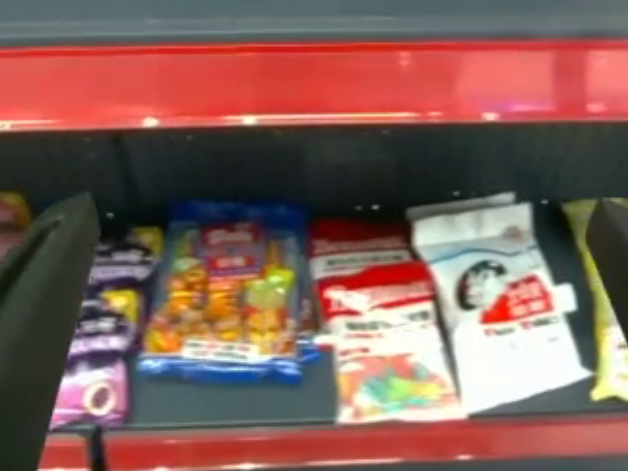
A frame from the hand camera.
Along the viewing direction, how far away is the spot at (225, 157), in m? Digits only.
0.723
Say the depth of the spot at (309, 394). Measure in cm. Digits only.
61.3
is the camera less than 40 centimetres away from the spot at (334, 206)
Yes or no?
no
